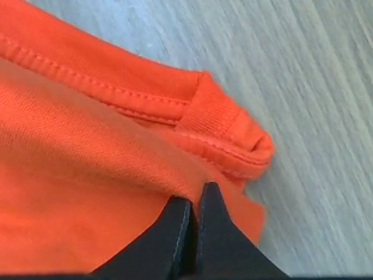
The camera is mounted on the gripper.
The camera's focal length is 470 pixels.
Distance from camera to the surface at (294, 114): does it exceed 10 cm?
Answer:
yes
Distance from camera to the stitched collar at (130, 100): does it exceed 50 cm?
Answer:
no
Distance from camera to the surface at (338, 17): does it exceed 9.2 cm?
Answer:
yes
